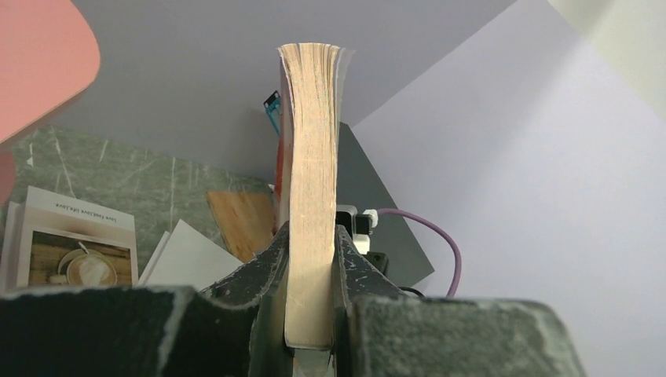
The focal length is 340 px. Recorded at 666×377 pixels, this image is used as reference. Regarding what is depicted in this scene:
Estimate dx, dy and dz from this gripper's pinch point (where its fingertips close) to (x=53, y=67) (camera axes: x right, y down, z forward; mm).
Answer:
(-178, -99, 71)

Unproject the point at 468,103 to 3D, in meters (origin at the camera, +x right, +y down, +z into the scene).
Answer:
(0.342, -0.219, 0.846)

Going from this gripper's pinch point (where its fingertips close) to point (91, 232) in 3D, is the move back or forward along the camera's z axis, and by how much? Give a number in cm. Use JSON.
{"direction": "forward", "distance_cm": 34.9}

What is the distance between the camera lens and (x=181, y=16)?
0.533 metres

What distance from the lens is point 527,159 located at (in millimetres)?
761

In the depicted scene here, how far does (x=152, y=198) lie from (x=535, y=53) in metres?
0.912

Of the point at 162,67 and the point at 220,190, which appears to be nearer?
the point at 162,67

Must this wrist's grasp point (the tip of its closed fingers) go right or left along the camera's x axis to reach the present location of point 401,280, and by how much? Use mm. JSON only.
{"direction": "right", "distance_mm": 134}

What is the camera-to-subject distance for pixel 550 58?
0.770 meters

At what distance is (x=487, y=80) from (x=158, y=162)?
80.3 centimetres

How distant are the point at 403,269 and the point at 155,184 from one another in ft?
1.774

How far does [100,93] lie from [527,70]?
0.896 metres

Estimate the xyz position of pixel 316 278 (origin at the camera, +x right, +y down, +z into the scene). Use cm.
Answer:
(-0.5, 2.7, 10.4)

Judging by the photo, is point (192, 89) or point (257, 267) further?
point (192, 89)

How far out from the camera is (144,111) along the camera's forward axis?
661 millimetres

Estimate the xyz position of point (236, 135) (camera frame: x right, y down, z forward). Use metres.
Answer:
(-0.235, -0.136, 0.834)

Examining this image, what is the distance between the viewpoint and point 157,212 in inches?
26.66

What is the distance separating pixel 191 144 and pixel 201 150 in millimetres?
37

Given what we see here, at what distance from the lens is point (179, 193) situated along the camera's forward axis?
0.752m

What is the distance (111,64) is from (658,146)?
101.7cm

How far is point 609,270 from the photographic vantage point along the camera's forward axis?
0.662 meters

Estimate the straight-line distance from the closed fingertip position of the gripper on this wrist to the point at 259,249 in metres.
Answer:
0.728

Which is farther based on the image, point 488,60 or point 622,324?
point 488,60

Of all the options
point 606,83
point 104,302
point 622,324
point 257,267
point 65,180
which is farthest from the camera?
point 606,83

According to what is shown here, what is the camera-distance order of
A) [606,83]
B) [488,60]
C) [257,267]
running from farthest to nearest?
[488,60]
[606,83]
[257,267]

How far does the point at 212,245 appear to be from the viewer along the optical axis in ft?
2.060

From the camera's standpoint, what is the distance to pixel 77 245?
0.469 meters
